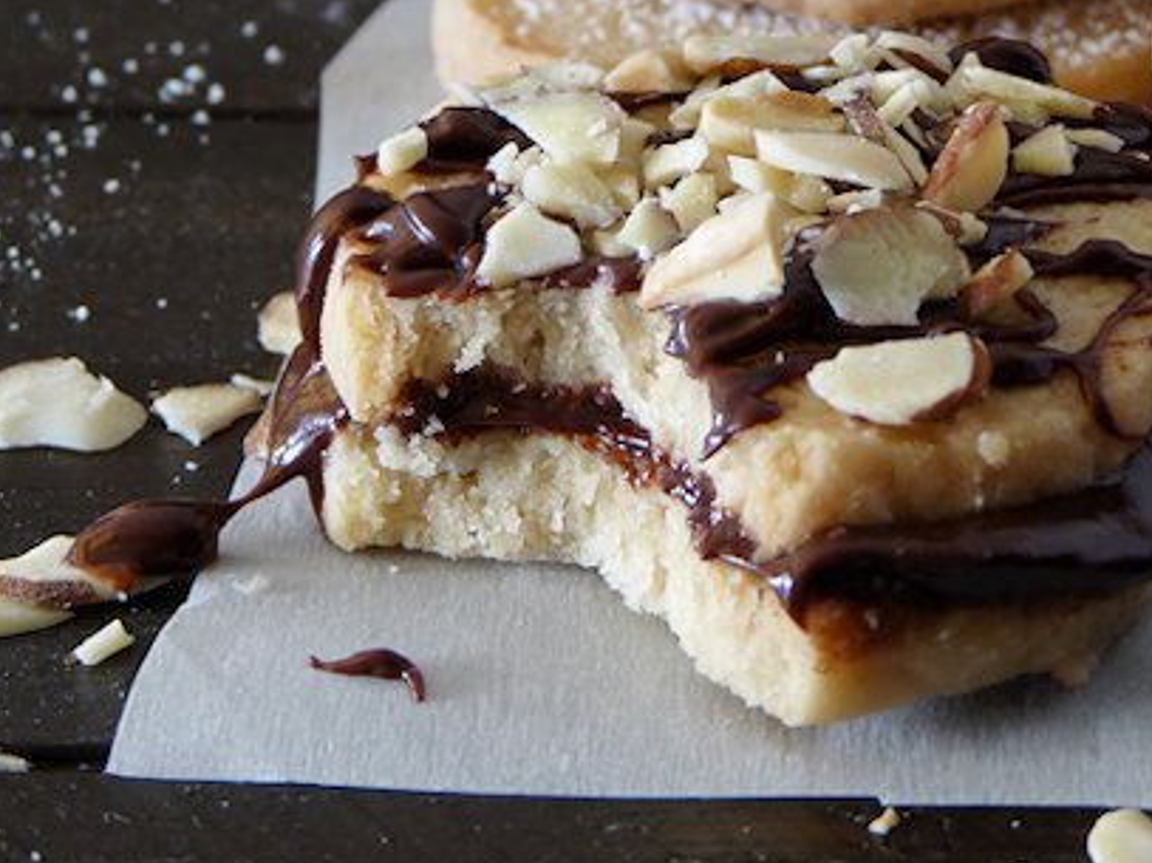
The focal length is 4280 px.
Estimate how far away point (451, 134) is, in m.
0.309
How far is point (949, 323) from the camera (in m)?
0.286
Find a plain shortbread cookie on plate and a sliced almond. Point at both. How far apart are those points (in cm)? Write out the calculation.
Plain shortbread cookie on plate: at (615, 21), depth ≈ 34.5 cm
Sliced almond: at (904, 377), depth ≈ 28.0 cm
Gap in the image plane ≈ 3.2 cm
Depth gap = 34.5 − 28.0 = 6.5 cm
Total distance = √(gap in the image plane² + depth gap²) = √(3.2² + 6.5²) = 7.2 cm
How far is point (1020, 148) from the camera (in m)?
0.305
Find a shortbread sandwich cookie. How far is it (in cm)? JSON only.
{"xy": [782, 355], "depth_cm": 28.5}
